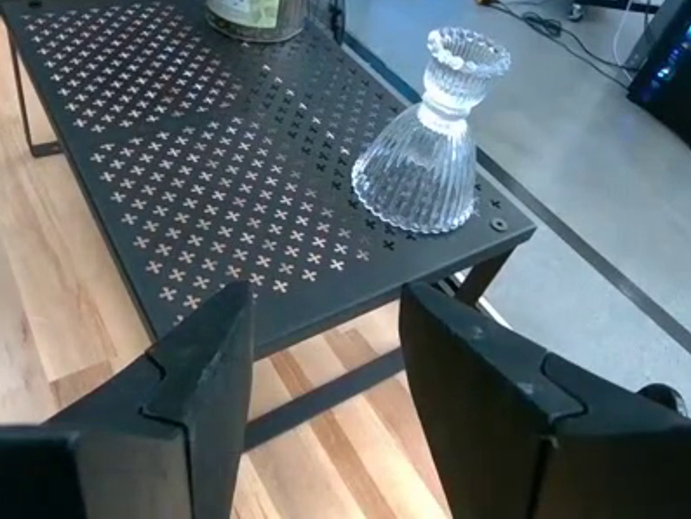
Input: Is the black perforated stand at 214,128 to your left, gripper-wise?
Output: yes
Input: Estimate how much forward motion is left before the fingertips draw even with the black perforated stand at 214,128.
Output: About 22.9 centimeters along the axis.
